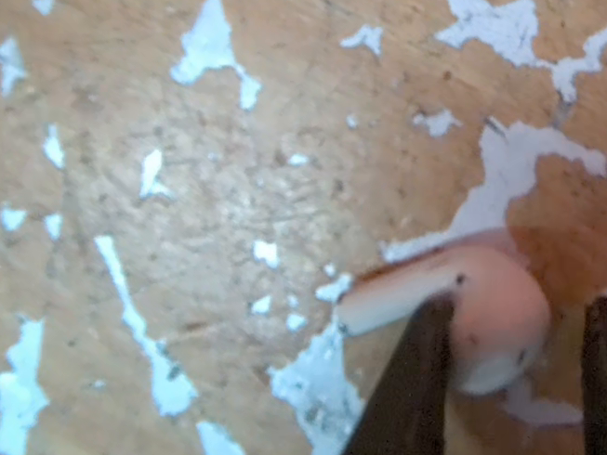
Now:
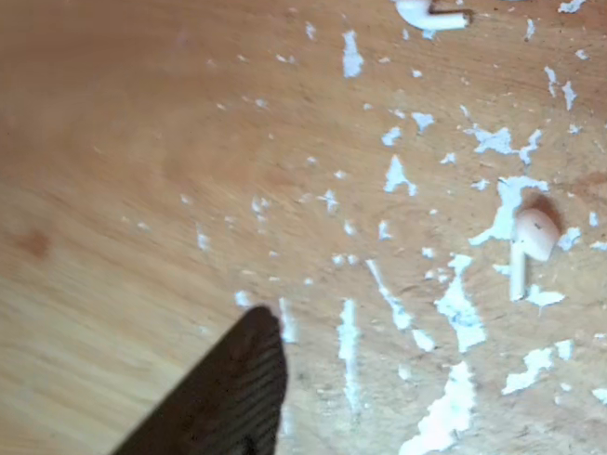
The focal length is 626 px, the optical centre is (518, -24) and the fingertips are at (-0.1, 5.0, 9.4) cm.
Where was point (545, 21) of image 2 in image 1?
out of view
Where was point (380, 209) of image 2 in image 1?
[153, 121]
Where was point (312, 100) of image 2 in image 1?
out of view
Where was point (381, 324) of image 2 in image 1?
[116, 393]
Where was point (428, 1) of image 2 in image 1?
out of view
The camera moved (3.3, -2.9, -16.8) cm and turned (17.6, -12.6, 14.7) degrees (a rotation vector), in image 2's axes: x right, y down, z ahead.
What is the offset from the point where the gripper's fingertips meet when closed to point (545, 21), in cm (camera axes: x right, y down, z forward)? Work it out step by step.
In image 1: out of view, so can't triangulate
Depth ≈ 26.7 cm
Right of the camera = (x - centre x) × depth / focal length = (545 - 518) × 26.7 / 626 = 1.2 cm
Down from the camera = (y - centre y) × depth / focal length = (21 - (-24)) × 26.7 / 626 = 1.9 cm
Offset = (right, down, depth) - fingertips = (1.2, 1.9, 26.7) - (-0.1, 5.0, 9.4) = (1.3, -3.1, 17.3) cm
Would the fingertips close on that exact spot? no
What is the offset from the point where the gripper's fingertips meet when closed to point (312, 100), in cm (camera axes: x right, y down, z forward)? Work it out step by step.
In image 1: out of view, so can't triangulate
Depth ≈ 28.3 cm
Right of the camera ≈ -9.3 cm
Down from the camera ≈ 5.3 cm
Offset = (right, down, depth) - fingertips = (-9.3, 5.3, 28.3) - (-0.1, 5.0, 9.4) = (-9.2, 0.3, 18.9) cm
Would the fingertips close on that exact spot? no
